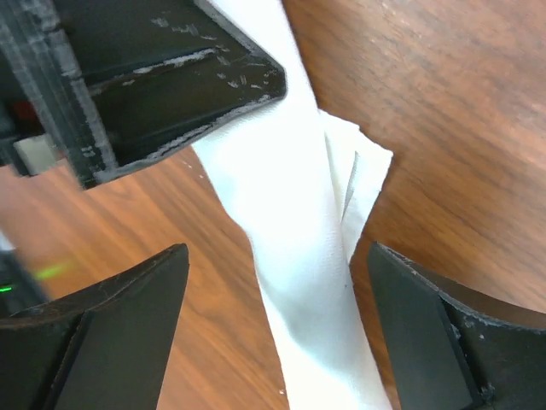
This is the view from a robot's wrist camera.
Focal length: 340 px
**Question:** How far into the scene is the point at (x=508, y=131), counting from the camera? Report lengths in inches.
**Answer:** About 5.0 in.

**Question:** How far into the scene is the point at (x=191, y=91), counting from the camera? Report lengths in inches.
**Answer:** About 4.3 in.

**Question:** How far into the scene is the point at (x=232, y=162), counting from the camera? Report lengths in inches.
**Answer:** About 5.8 in.

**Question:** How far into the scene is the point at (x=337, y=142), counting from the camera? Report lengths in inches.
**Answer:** About 6.1 in.

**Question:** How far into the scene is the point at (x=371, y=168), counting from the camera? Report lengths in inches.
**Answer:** About 6.0 in.

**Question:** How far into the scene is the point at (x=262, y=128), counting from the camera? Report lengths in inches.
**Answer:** About 5.6 in.

